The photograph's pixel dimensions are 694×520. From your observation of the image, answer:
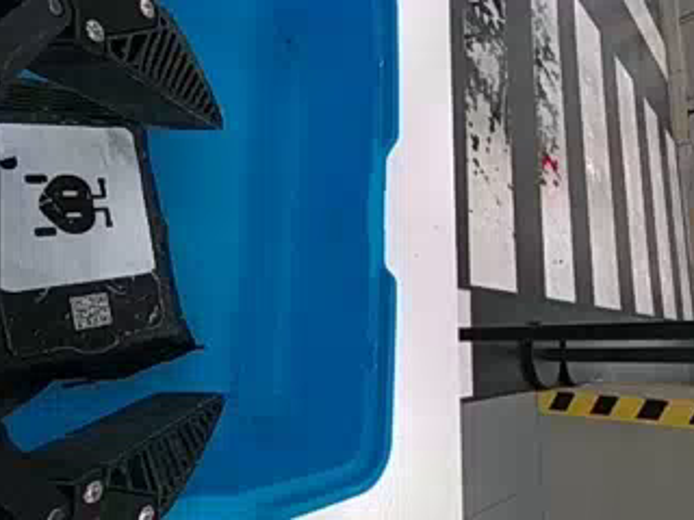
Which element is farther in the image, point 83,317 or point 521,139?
point 521,139

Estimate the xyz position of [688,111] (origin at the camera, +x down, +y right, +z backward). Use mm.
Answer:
(-1807, 4136, -5286)

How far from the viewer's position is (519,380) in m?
2.000

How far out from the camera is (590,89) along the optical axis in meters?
3.212

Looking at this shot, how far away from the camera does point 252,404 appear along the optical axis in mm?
288

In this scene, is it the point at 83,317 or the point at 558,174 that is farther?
the point at 558,174

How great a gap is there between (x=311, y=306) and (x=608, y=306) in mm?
3175

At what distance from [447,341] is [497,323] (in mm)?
1590

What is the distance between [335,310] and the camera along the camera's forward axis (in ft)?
0.940

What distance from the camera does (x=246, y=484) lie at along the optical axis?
0.218 m

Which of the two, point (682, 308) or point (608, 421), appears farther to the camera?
point (682, 308)

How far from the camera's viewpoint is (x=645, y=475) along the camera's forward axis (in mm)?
1691

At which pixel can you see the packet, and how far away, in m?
[90, 245], 0.202 m

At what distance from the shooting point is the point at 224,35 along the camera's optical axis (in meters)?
0.306

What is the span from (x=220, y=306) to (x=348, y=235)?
86 millimetres

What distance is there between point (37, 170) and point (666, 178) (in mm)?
5826

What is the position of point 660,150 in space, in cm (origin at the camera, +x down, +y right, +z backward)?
(-115.9, 330.3, -463.9)

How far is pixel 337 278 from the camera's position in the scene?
29.0 centimetres
